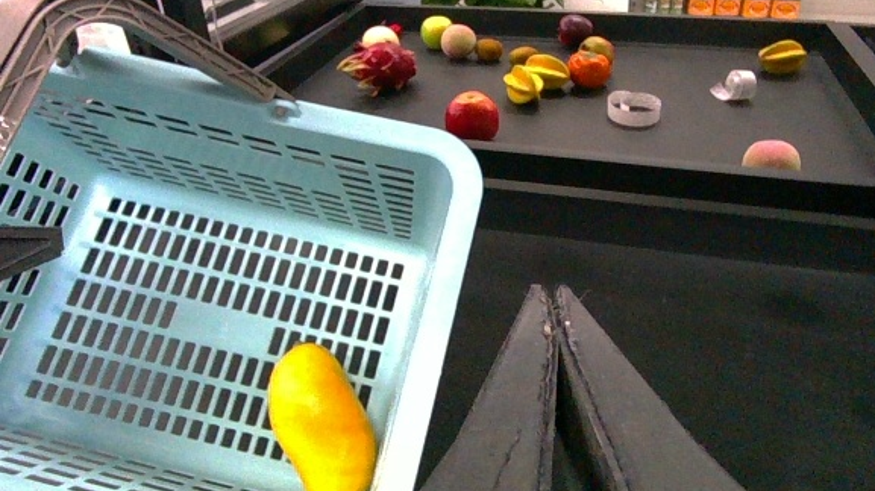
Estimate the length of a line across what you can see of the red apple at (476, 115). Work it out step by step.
Actual size ~ 9.3 cm
Edge pixels: (445, 115), (498, 115)
Size in pixels = 498 - 445 = 53 px
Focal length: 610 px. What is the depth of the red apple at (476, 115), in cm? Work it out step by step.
Depth = focal length * actual size / size in pixels = 610 * 9.3 / 53 = 107.0 cm
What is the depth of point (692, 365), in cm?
63.0
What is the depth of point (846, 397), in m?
0.60
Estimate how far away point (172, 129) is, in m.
0.42
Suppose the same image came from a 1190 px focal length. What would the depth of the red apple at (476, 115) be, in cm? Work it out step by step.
Depth = focal length * actual size / size in pixels = 1190 * 9.3 / 53 = 208.8 cm
